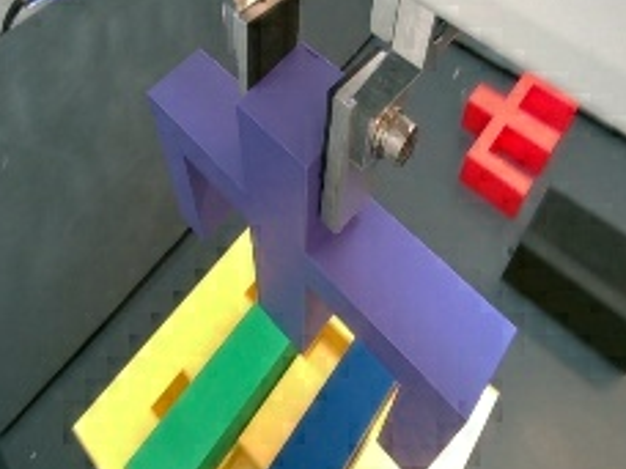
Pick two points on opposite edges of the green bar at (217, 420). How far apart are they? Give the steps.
Actual size ≈ 4.4 cm
Opposite edges: (184, 396), (237, 435)
Size in the image = √((237 - 184)² + (435 - 396)²) = 66 px
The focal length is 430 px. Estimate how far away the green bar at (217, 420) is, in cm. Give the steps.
Depth = focal length × actual size / size in the image = 430 × 4.4 / 66 = 28.7 cm
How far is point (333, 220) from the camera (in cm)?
14.4
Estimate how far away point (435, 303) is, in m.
0.15
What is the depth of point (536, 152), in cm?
47.6
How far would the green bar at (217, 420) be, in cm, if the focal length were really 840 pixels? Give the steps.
Depth = focal length × actual size / size in the image = 840 × 4.4 / 66 = 56.0 cm
